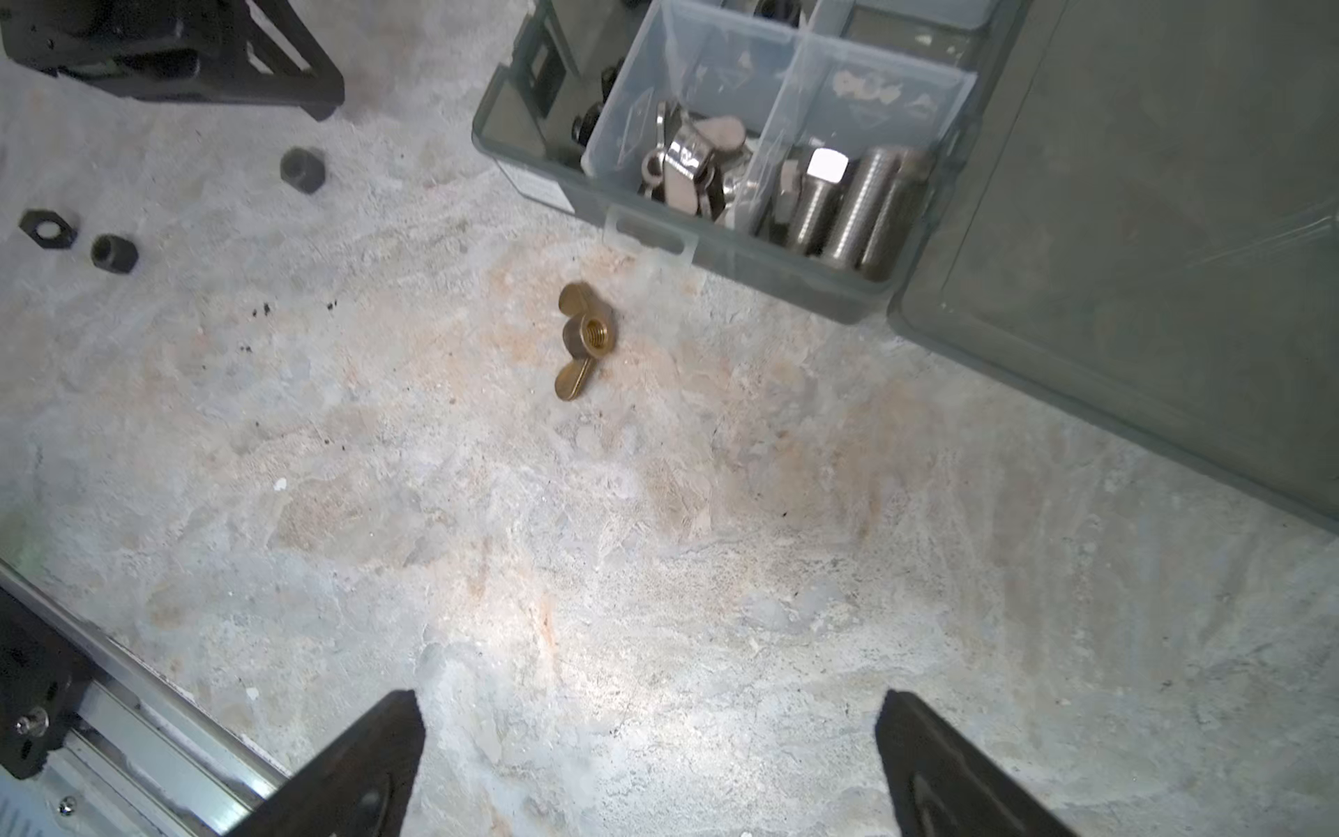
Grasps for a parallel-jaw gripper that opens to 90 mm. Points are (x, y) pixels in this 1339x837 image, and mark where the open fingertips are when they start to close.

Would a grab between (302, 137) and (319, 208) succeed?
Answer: Yes

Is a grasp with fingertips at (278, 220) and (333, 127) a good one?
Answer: Yes

